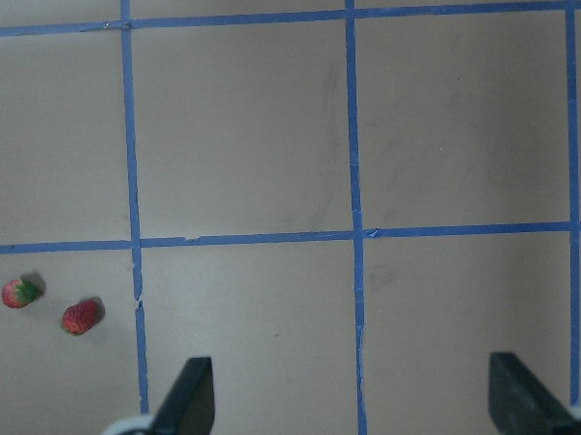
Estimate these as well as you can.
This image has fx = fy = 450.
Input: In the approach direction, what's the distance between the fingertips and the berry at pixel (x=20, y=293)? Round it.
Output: Approx. 30 cm
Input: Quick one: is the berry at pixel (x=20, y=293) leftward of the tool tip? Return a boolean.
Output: True
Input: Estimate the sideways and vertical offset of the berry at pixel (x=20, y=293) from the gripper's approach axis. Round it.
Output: 32 cm left, 7 cm down
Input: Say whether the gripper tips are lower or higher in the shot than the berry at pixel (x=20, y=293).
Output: Lower
